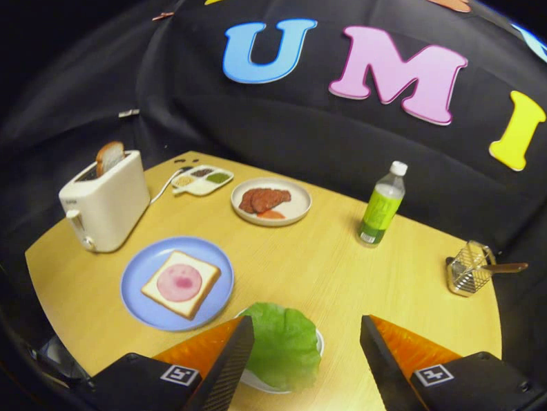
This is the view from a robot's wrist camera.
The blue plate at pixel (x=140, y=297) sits 0.295 m from the camera.
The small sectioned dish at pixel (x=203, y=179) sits 0.651 m from the camera.
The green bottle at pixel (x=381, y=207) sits 0.397 m from the camera.
